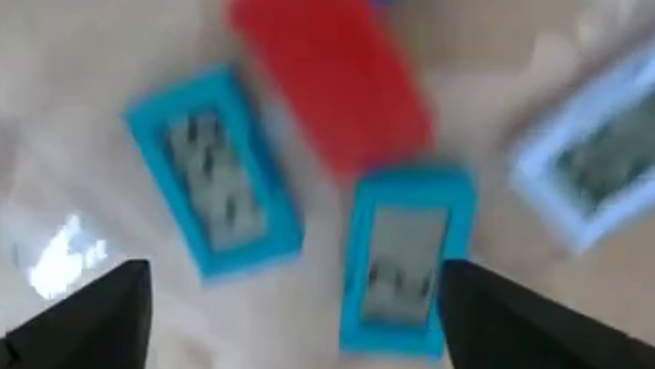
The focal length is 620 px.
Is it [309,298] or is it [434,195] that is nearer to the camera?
[434,195]

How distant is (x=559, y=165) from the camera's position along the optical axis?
181 millimetres

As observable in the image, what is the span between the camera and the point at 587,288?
21.1 cm

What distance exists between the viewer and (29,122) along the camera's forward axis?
196 millimetres

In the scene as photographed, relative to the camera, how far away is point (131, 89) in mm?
189

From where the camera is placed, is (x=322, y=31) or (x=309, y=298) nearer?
(x=322, y=31)

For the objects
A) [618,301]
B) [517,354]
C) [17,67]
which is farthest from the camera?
[618,301]

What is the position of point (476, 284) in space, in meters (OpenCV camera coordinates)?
(0.022, 0.015, 0.098)

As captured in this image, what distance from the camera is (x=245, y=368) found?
0.235 metres

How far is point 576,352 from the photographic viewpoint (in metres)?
0.075

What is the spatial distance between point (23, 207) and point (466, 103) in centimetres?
15.5

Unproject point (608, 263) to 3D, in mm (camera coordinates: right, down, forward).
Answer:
(87, 25, 207)

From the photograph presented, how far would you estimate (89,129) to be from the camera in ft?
0.641

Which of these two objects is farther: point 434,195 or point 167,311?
point 167,311

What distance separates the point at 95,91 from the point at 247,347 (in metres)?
0.109

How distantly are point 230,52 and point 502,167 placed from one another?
0.089 meters

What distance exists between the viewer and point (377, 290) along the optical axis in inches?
7.82

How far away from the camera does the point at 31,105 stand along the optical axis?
0.633 ft

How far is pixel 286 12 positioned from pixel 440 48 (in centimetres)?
4.5

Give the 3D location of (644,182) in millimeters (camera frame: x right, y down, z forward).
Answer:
(89, -1, 187)

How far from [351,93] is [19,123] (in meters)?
0.112

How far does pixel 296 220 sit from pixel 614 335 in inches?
4.99

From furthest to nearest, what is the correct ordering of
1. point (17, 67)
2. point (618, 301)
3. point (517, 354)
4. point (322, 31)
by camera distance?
point (618, 301)
point (17, 67)
point (322, 31)
point (517, 354)
